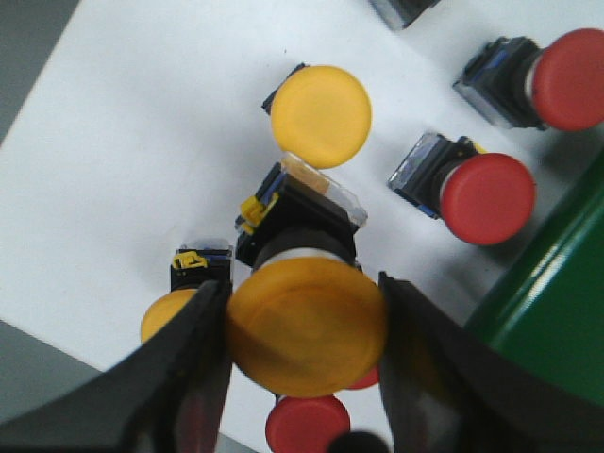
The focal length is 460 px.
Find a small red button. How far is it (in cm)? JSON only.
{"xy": [307, 425], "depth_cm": 20.4}
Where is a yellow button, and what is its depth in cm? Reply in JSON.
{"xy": [305, 326], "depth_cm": 10.5}
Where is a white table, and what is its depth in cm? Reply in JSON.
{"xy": [123, 169], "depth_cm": 24.8}
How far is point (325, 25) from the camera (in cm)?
24.0
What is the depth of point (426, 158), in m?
0.233
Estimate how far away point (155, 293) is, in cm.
26.6
